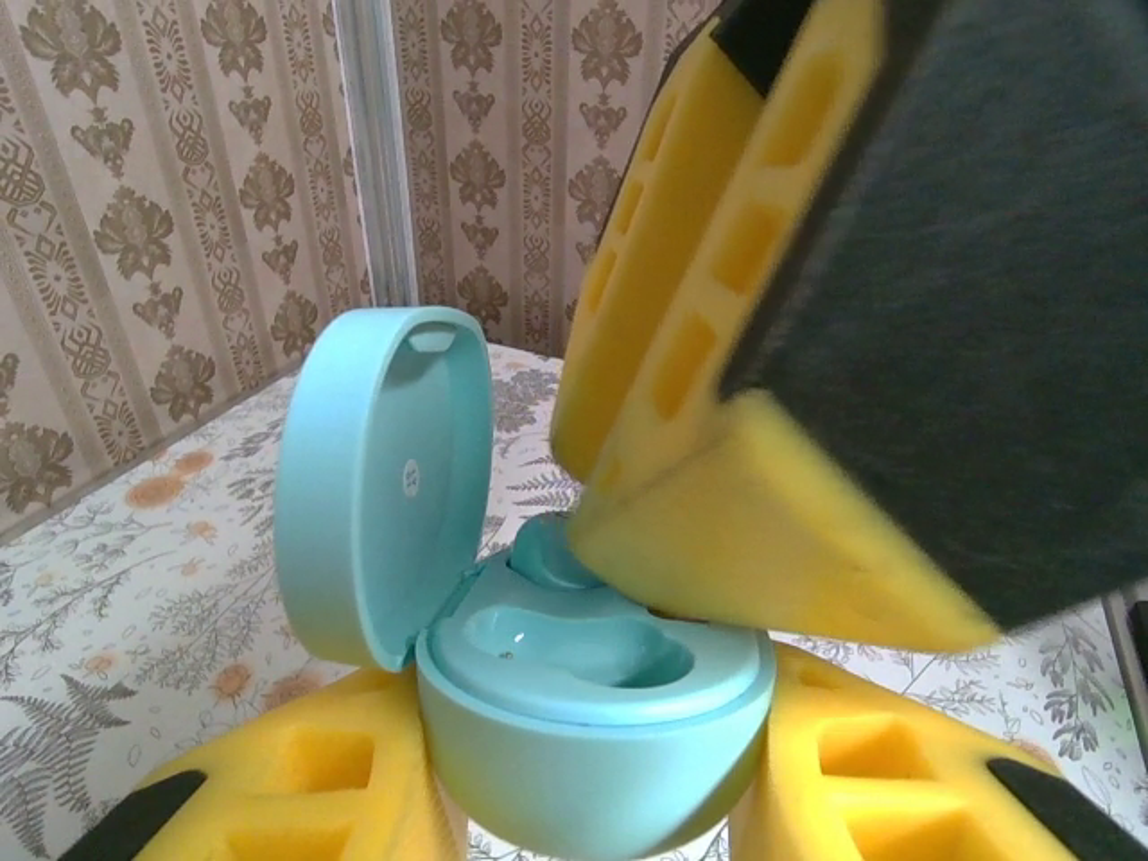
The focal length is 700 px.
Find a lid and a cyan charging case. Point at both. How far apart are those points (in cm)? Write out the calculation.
Lid: pixel (388, 431), depth ≈ 8.4 cm
Cyan charging case: pixel (596, 725), depth ≈ 6.0 cm
Difference across the image ≈ 3.5 cm
Depth difference = 8.4 - 6.0 = 2.4 cm
Straight-line distance = sqrt(difference across the image^2 + depth difference^2) = sqrt(3.5^2 + 2.4^2) = 4.2 cm
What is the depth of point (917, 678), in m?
0.411
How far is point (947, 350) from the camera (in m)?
0.047
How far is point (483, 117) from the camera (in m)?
0.711
